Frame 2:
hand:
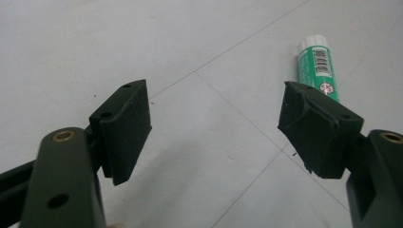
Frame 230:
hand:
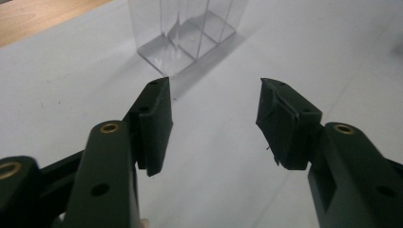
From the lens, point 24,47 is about 21.8 cm away.
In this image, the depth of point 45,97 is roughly 19.5 cm.
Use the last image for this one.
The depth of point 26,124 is 18.0 cm.
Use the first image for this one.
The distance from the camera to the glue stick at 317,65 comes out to 16.1 cm.
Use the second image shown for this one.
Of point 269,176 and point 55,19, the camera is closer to point 269,176.
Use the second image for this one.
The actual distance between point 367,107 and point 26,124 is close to 36.2 cm.
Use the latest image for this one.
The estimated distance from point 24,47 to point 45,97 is 7.3 cm.
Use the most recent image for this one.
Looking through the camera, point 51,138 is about 17.8 cm away.
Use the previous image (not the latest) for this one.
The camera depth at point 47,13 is 19.2 cm.
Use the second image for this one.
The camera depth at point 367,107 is 24.7 cm.
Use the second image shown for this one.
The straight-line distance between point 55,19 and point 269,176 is 30.2 cm.
